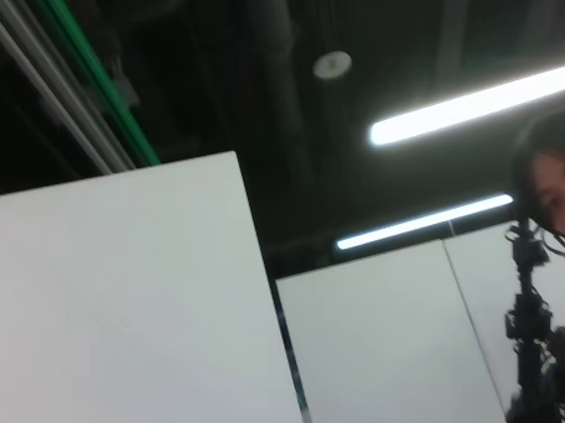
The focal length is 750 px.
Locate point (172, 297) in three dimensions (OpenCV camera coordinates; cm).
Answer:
(-15.0, 11.8, 102.6)

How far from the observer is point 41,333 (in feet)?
3.261

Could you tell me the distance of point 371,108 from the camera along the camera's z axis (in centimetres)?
406.8

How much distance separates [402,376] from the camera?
147.0cm

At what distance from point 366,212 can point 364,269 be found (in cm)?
299.1

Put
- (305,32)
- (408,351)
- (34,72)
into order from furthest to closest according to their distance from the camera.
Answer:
(305,32) > (34,72) > (408,351)

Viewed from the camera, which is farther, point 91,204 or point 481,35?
point 481,35

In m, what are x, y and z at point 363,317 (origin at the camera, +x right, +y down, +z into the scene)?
(0.166, 0.217, 1.534)

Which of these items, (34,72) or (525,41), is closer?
(34,72)

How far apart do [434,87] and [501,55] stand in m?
0.362

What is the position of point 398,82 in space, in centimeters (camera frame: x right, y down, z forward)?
(59.5, -66.6, 392.5)

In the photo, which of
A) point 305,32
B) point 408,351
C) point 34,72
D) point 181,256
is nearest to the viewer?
point 181,256

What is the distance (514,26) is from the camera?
3.734 meters

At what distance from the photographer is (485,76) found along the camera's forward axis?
13.222ft

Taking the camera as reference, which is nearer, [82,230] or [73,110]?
[82,230]

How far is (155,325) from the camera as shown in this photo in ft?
3.309

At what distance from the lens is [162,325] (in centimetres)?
100.9

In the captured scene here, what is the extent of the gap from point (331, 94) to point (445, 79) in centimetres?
61.0

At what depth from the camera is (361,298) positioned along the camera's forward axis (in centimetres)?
155.4

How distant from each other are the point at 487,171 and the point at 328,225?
38.26 inches

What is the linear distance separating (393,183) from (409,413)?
125.56 inches

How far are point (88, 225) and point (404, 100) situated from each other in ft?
10.533

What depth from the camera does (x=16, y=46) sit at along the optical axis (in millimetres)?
2382
